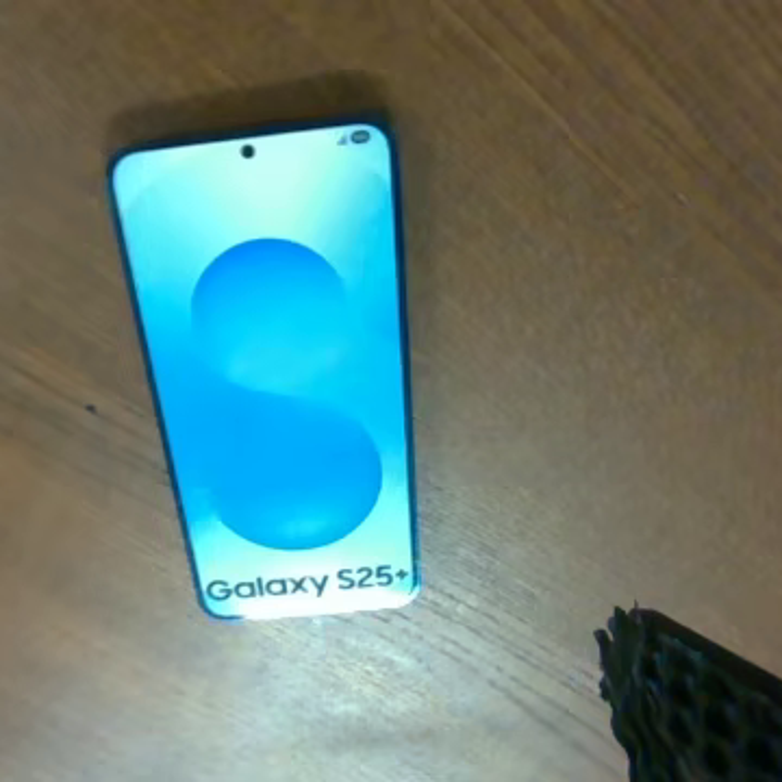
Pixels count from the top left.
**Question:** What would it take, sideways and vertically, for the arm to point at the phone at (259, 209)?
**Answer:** 0.8 centimetres left and 3.3 centimetres up in the gripper frame.

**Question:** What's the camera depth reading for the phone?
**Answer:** 18.8 centimetres or so.

